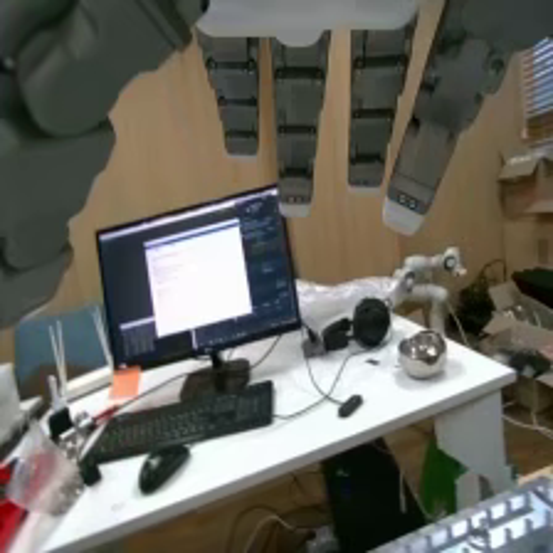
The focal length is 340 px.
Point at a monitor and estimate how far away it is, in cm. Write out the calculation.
Pixel: (208, 280)
Endpoints: (108, 312), (292, 279)
Size in pixels = √((292 - 108)² + (312 - 279)²) = 187 px
Physical size ≈ 53.9 cm
Distance from the camera = focal length · physical size / size in pixels = 340 · 53.9 / 187 = 98.0 cm
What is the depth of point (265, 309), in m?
0.984
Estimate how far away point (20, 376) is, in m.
2.263
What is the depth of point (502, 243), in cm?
300.6
